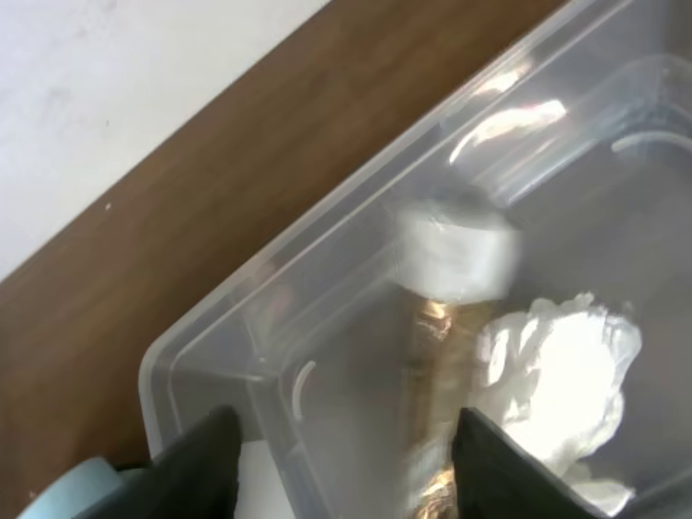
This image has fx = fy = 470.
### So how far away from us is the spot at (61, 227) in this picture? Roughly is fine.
About 50 centimeters

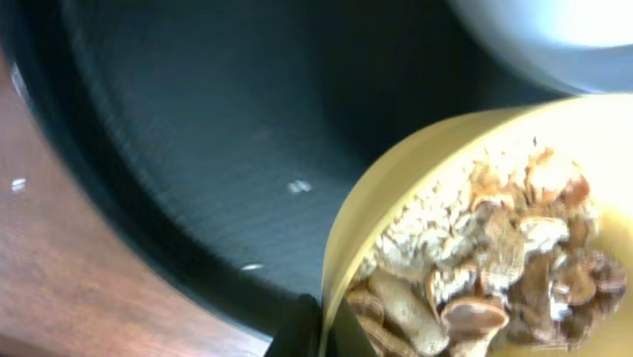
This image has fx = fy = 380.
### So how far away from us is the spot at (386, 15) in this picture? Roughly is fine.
About 16 centimeters

